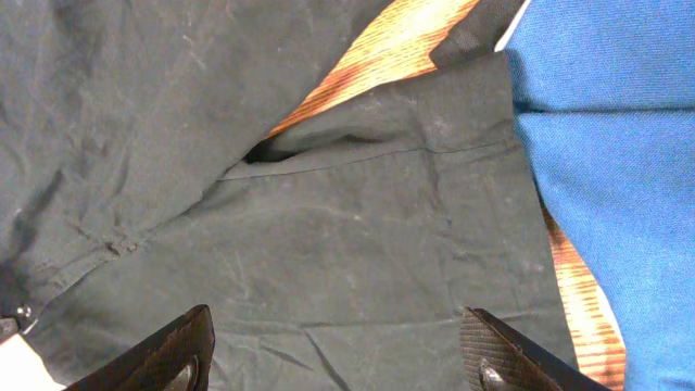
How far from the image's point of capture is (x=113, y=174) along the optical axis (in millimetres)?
293

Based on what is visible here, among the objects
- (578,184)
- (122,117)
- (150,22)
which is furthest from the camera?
(122,117)

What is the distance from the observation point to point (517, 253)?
22.1 centimetres

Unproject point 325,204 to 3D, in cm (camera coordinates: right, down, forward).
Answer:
(-1.3, 0.7, 24.9)

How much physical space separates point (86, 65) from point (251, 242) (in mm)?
190

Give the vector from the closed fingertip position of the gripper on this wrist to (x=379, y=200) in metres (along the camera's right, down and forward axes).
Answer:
(0.024, -0.031, 0.143)

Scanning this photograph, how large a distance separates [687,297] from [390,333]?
0.574 ft

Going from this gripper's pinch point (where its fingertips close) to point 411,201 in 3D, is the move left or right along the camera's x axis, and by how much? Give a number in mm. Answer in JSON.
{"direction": "right", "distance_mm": 44}

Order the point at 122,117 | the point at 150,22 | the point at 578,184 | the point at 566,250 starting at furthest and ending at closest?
1. the point at 122,117
2. the point at 150,22
3. the point at 566,250
4. the point at 578,184

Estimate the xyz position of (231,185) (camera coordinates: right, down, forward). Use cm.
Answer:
(-8.5, -0.7, 26.7)

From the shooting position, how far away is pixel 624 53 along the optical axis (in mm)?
165

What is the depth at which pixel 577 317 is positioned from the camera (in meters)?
0.228

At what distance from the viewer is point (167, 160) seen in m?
0.276

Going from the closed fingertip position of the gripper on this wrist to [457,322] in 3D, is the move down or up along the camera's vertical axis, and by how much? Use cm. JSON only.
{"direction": "down", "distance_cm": 5.5}

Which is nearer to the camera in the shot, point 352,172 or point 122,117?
point 352,172

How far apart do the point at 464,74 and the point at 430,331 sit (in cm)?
17.7

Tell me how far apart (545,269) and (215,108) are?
9.77 inches

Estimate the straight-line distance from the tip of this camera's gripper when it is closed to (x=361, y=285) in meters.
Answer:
0.170

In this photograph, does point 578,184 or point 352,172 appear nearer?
point 578,184

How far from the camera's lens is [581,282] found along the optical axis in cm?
22.1

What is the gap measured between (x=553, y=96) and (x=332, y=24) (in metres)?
0.133

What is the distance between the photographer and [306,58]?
0.229 meters

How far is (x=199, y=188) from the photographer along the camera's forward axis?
0.274m

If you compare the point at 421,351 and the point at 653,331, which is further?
the point at 421,351

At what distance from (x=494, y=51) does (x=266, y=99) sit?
0.478 ft

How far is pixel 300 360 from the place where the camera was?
293 millimetres

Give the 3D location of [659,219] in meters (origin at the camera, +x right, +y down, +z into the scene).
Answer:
(0.162, 0.013, 0.179)
